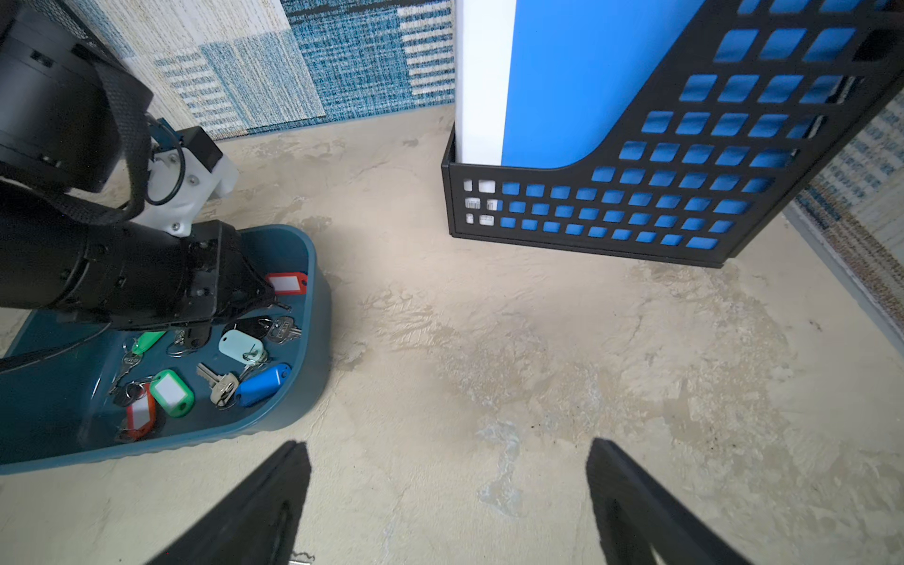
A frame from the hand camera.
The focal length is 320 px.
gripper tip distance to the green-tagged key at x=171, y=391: 310 millimetres
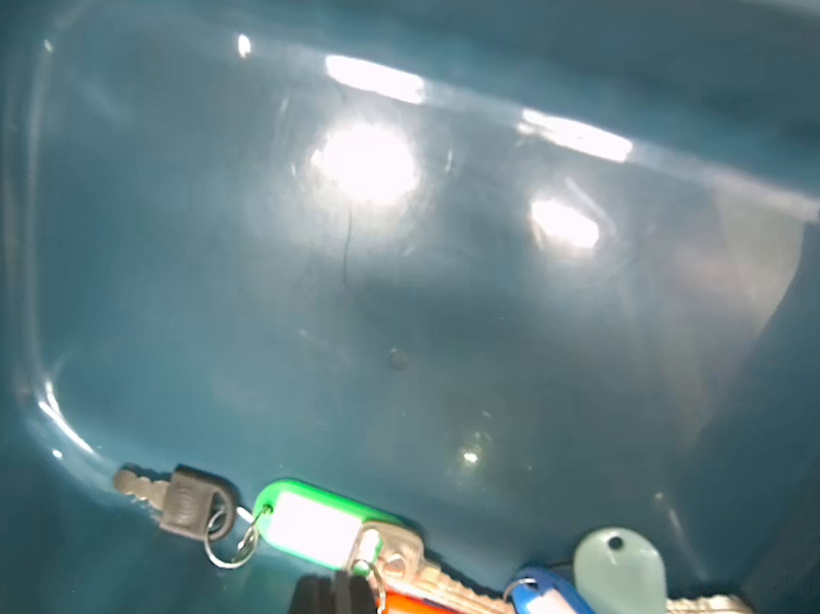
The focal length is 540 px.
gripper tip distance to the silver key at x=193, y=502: 78 millimetres
